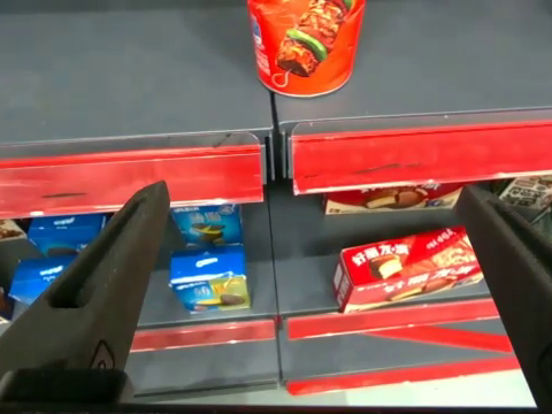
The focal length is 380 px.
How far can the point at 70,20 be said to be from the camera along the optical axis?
28.9 cm

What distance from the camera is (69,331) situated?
72 millimetres

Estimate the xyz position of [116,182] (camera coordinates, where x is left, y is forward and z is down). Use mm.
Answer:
(98, 236, -15)

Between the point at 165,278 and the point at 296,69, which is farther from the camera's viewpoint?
the point at 165,278

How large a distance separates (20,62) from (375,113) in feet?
0.806

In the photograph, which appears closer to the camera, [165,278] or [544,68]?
[544,68]

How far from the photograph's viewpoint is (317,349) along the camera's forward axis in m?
0.772

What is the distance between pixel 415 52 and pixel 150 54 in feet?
0.613

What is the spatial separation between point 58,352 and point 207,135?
0.176 metres

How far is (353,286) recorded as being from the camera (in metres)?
0.485

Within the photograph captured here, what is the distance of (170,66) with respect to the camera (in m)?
0.260

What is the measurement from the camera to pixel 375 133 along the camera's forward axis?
22.8 cm

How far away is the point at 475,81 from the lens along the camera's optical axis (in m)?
0.244

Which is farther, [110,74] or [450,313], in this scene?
[450,313]

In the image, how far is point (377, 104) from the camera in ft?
0.770

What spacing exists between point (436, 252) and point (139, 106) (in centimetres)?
42.2

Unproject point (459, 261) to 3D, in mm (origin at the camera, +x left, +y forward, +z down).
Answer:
(-249, 498, 74)
